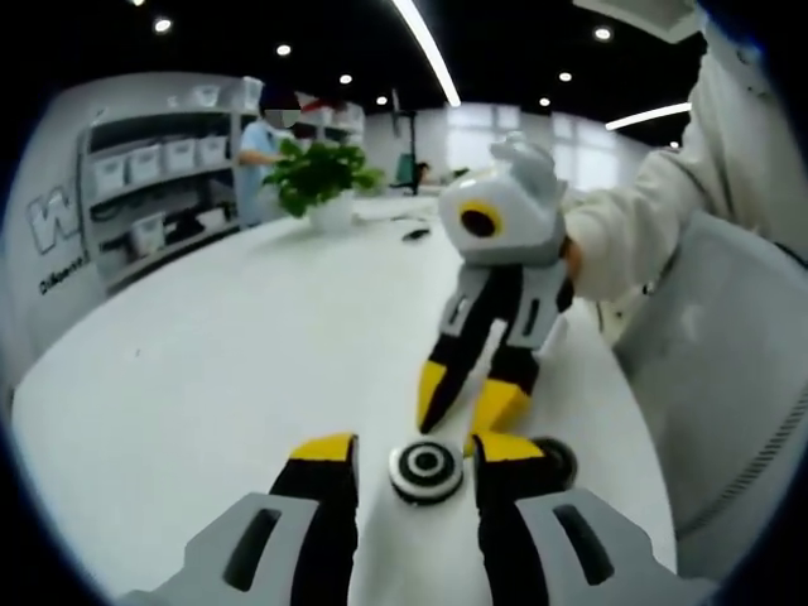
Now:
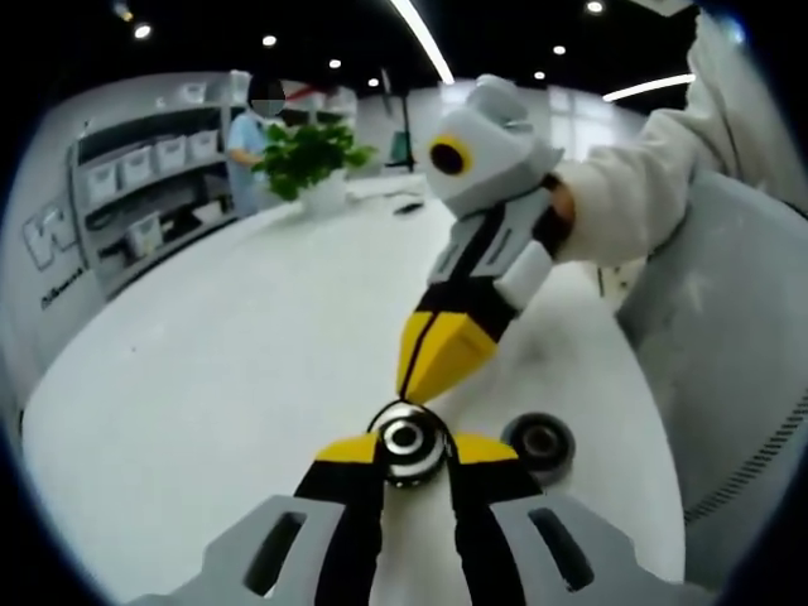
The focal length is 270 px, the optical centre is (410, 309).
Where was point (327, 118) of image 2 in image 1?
[334, 133]
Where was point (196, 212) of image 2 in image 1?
[199, 217]
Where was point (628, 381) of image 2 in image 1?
[623, 409]
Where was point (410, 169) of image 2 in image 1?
[414, 191]
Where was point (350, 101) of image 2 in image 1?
[357, 118]
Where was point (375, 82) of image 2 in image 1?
[383, 101]
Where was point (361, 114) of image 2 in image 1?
[368, 131]
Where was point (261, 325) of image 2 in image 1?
[275, 343]
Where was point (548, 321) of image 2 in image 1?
[551, 353]
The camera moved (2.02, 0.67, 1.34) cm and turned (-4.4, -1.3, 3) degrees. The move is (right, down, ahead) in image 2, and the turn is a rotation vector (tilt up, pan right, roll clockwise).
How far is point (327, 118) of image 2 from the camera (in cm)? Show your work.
Same point in image 1: (334, 133)
Lens distortion: too large to triangulate
Depth ~ 313.5 cm
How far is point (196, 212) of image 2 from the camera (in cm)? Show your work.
Same point in image 1: (199, 217)
Lens distortion: too large to triangulate
Depth ~ 169.1 cm
